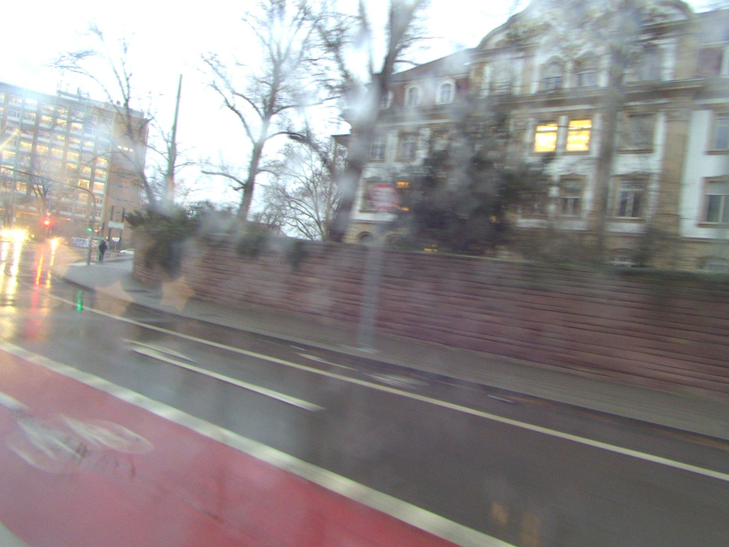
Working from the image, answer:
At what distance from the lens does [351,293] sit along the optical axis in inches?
516

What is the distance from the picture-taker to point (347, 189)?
54.7ft

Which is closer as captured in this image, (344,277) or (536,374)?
(536,374)

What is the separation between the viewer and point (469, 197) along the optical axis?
41.6ft

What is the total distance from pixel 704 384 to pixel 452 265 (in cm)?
584

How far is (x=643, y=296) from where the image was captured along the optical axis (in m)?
9.16

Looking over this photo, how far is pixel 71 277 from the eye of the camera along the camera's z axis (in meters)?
20.4

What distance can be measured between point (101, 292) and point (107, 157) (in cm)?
1646

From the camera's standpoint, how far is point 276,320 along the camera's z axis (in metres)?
13.7

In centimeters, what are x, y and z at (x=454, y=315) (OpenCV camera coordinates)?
(231, 103, 1136)

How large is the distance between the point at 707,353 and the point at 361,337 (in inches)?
299

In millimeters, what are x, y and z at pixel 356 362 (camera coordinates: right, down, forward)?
(-168, 1762, 9262)

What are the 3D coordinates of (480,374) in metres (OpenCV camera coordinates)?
(2.31, 1.93, 8.74)

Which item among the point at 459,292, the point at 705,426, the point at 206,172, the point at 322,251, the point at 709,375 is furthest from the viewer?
the point at 206,172

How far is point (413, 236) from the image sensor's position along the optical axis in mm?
13501

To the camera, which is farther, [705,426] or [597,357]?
[597,357]

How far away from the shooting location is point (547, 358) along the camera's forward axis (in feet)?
33.1

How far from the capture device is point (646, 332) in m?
9.09

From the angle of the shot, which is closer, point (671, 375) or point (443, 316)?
point (671, 375)

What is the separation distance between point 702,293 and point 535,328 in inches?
130

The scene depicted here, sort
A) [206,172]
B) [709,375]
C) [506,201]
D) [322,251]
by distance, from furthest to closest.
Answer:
[206,172], [322,251], [506,201], [709,375]

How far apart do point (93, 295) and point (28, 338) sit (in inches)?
365

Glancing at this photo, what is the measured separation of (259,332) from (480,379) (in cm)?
544
